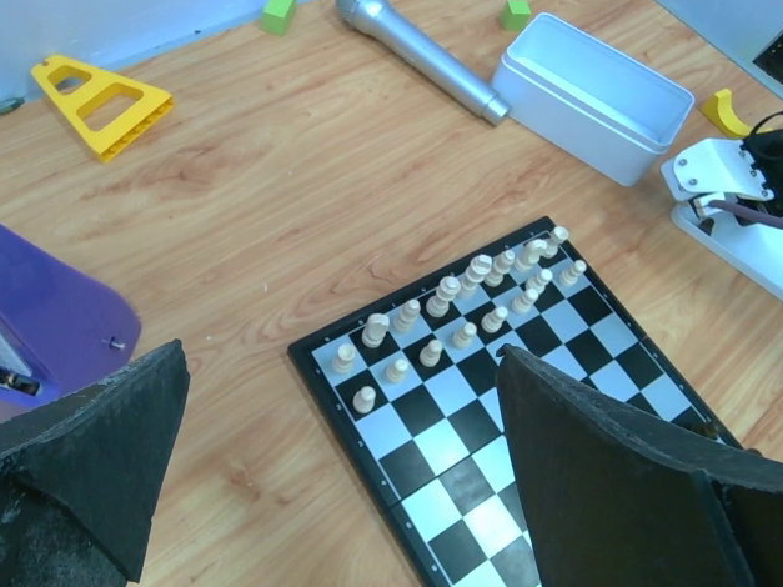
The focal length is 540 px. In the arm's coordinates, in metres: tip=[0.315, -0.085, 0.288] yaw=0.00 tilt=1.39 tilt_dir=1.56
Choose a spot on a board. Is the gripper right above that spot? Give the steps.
Board: pixel (427, 450)
Spot straight below the gripper: (312, 498)
Offset right in the image ≈ 0.084 m
Offset up in the image ≈ 0.034 m
Image right, in the arm's axes = (cos(yaw), sin(yaw)) = (cos(0.00), sin(0.00)) = (1.000, 0.000)
Image up, in the arm's axes = (-sin(yaw), cos(yaw)) = (0.000, 1.000)
Move = offset right × image right + offset up × image up = 0.084 × (1.000, 0.000) + 0.034 × (0.000, 1.000) = (0.084, 0.034) m
Goal = tip + move = (0.315, -0.085) + (0.084, 0.034) = (0.399, -0.051) m
Distance to move = √(0.084² + 0.034²) = 0.091 m
Lined up (within 0.02 m)? 0.091 ≥ 0.02, so no
